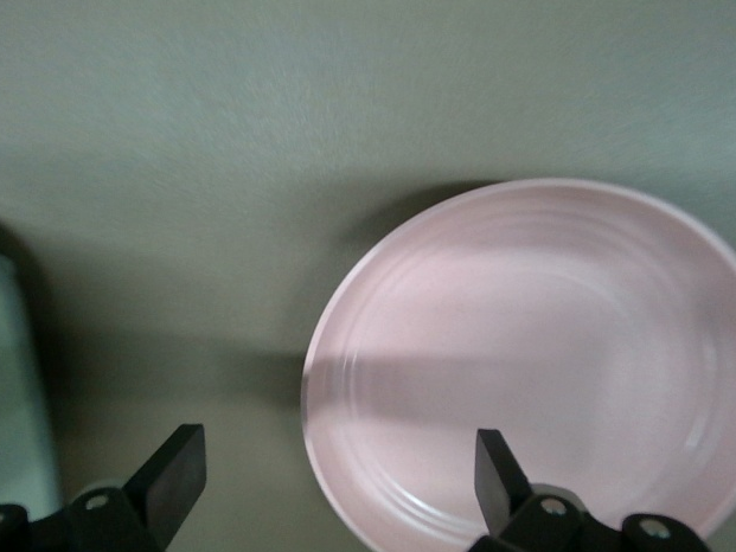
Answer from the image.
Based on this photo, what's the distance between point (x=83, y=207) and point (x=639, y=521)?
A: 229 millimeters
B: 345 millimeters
A

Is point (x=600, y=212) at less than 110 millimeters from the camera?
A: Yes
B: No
B

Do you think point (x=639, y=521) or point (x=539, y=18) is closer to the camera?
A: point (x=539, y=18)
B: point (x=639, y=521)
B

